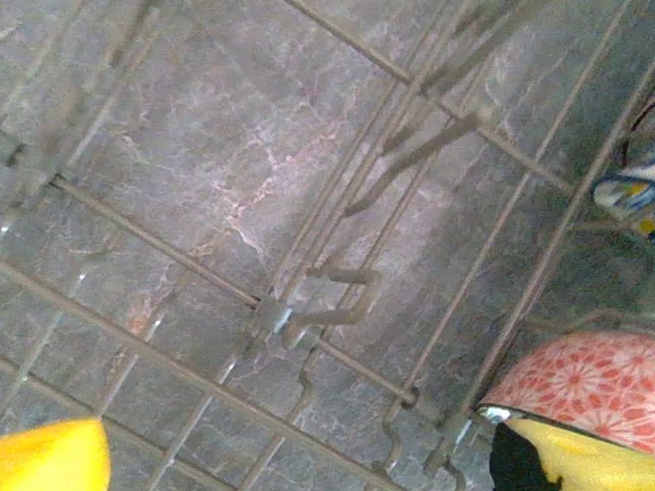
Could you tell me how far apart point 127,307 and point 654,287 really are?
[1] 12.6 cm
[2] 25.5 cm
2

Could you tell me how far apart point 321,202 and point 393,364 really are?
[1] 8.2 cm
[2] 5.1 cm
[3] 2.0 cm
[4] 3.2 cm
1

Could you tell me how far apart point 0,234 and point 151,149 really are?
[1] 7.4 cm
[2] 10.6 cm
1

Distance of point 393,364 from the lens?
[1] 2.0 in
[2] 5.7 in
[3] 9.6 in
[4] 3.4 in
3

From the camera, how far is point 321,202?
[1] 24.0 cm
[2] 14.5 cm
1

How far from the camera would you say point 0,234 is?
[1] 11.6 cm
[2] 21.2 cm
2

